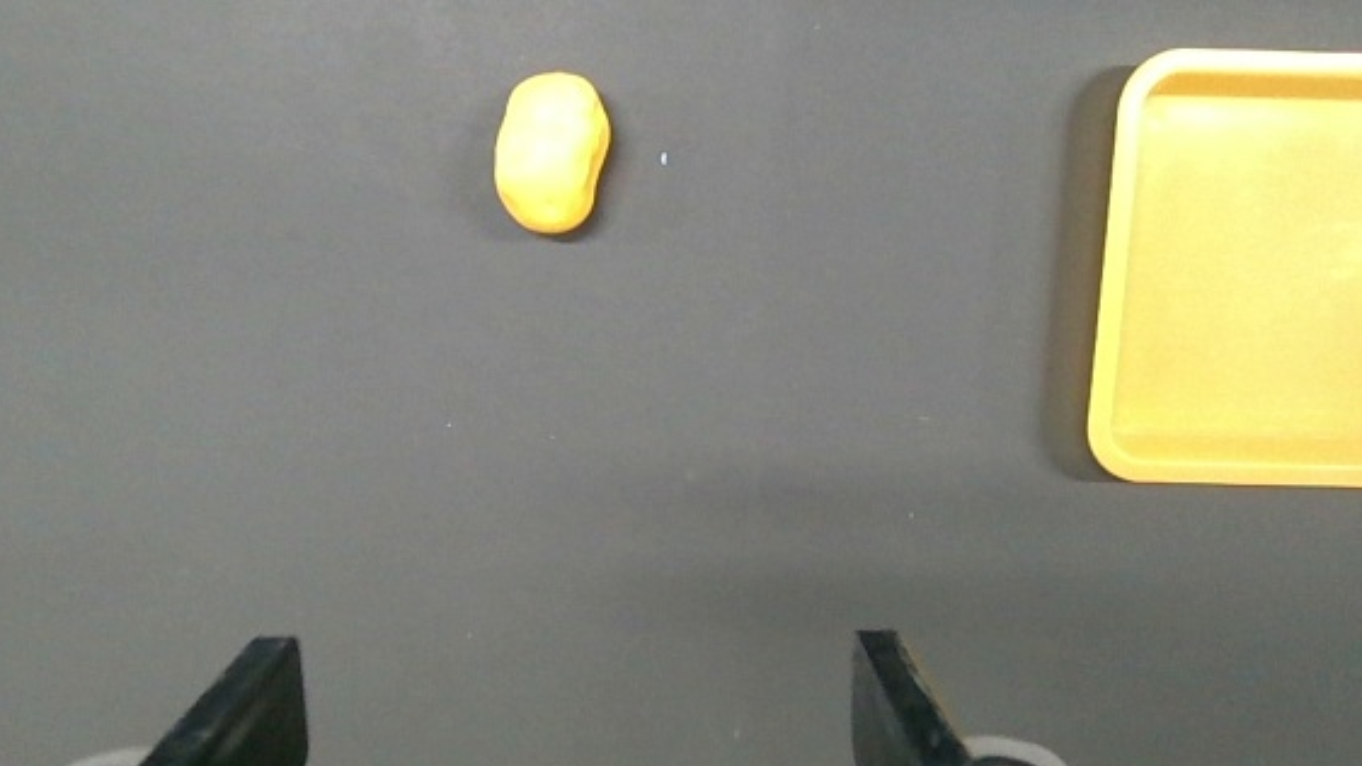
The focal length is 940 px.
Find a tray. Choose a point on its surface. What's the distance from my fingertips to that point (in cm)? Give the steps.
Where the fingertips would meet: pixel (581, 695), depth ≈ 16.4 cm
Tray: pixel (1254, 270), depth ≈ 58.8 cm
Forward = object depth − fingertip depth = 58.8 − 16.4 = 42.4 cm
Right of the fingertips ≈ 39.8 cm
Down from the fingertips ≈ -10.6 cm
Distance = √(forward² + right² + down²) = √(42.4² + 39.8² + (-10.6)²) = 59.1 cm
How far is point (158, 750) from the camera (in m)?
0.118
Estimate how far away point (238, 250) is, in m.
0.597
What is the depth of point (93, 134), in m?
0.587
